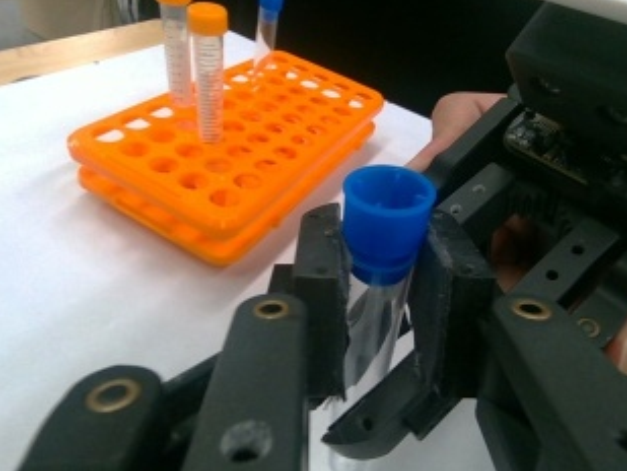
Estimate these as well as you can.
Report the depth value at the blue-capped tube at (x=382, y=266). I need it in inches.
Somewhere near 3.7 in.
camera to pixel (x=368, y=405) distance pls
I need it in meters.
Around 0.107 m.
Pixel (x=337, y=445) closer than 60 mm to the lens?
No
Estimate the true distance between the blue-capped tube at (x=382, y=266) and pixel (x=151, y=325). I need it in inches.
Somewhere around 7.2 in.
